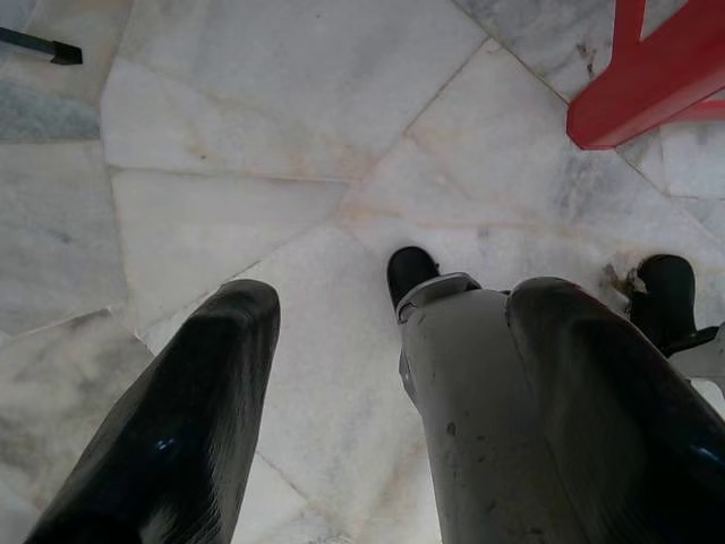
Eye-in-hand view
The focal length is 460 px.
So how far away from us is the marble floor at [248, 136] in this picture in cm? Leave out the unit.
Answer: 62.6
At what distance from the camera does the spot at pixel [60, 185] appear in cm? Leave out the unit.
Answer: 64.6
how far away is the spot at pixel [607, 136] from the camera in this shot
I need it in cm. Leave out the unit.
Answer: 54.9
